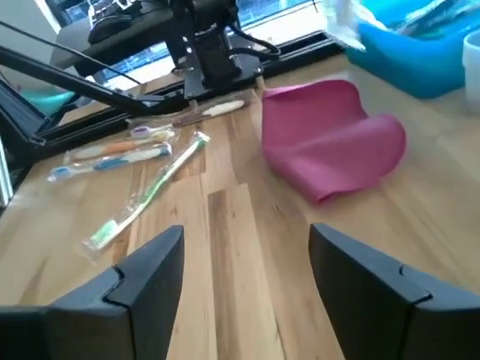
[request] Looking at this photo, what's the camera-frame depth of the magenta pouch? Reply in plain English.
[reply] Measured from the camera, the magenta pouch is 31.0cm away.
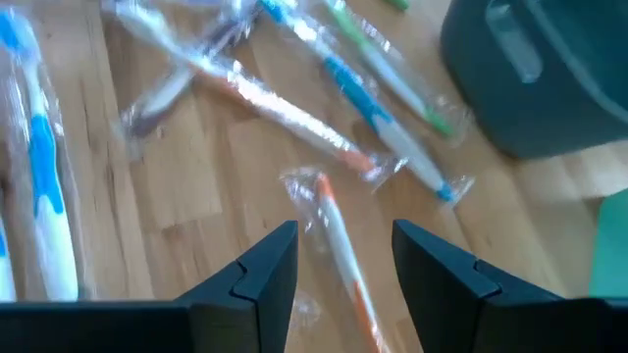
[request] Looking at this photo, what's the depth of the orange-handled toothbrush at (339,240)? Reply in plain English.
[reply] Measured from the camera, the orange-handled toothbrush at (339,240) is 18.1cm away.
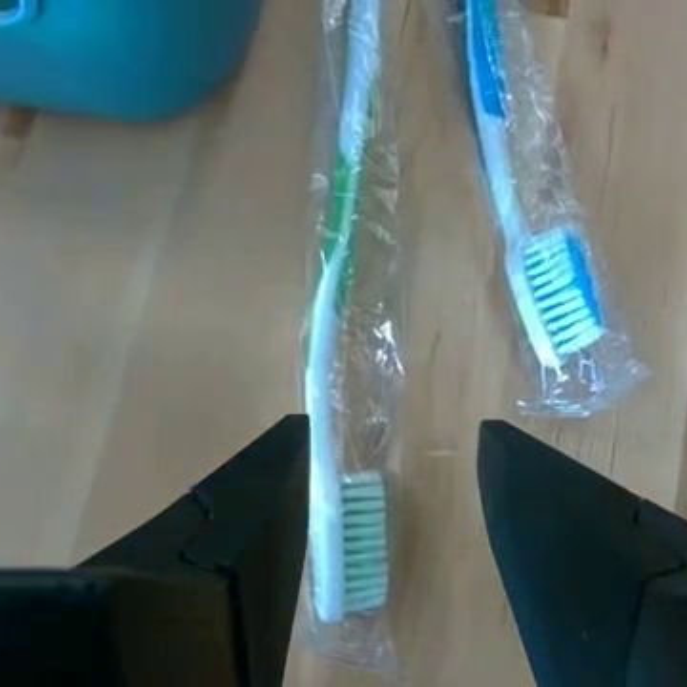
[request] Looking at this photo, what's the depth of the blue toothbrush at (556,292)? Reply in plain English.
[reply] Measured from the camera, the blue toothbrush at (556,292) is 14.1cm away.
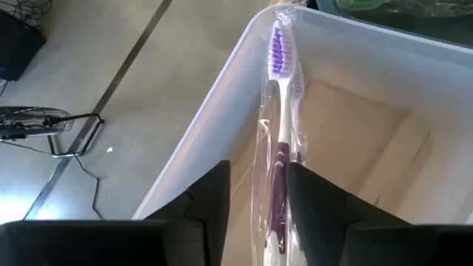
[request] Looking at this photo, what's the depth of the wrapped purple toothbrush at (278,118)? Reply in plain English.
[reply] Measured from the camera, the wrapped purple toothbrush at (278,118) is 13.3cm away.
